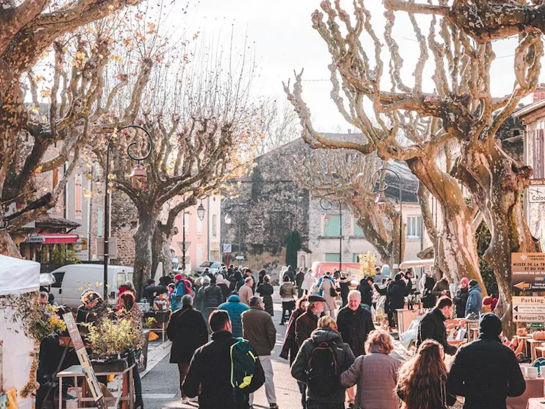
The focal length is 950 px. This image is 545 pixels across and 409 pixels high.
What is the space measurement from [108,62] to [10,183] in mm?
3832

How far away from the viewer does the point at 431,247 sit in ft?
145

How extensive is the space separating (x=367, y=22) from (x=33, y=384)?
15.4 meters

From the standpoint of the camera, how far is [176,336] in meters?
14.0

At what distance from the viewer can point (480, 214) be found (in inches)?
1063

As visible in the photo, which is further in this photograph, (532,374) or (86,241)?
(86,241)

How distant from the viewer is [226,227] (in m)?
75.7

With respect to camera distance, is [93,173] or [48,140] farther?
[93,173]

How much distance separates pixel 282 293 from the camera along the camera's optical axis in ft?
89.1

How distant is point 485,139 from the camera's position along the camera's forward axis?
20.0 m

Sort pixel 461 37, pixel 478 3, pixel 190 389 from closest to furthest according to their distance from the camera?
pixel 190 389 → pixel 478 3 → pixel 461 37

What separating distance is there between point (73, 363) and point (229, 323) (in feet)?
11.9

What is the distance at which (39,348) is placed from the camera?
12090 millimetres

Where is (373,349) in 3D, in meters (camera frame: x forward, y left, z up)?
(9.20, -0.98, -1.41)

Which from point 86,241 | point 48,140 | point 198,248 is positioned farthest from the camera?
point 198,248

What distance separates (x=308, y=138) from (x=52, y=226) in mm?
17075

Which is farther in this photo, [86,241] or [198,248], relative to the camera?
[198,248]

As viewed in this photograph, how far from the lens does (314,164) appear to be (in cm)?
5773

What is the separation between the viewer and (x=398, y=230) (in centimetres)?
4876

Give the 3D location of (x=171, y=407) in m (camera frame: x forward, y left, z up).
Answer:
(14.10, 1.48, -2.99)

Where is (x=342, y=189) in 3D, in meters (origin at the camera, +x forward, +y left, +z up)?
(51.11, -3.75, 0.80)

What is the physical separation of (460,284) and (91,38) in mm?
10939

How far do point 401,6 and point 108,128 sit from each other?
7.14m
